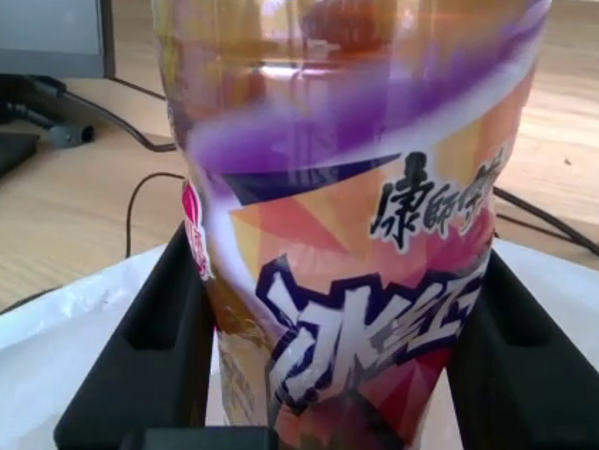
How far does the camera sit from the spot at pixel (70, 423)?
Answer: Roughly 6.4 cm.
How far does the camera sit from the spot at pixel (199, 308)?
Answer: Roughly 9.0 cm.
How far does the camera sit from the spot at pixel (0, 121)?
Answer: Roughly 47.8 cm.
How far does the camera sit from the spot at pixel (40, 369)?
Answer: Roughly 13.3 cm.
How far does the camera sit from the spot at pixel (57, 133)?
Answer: Roughly 43.7 cm.
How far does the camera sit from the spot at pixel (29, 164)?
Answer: Roughly 41.4 cm.
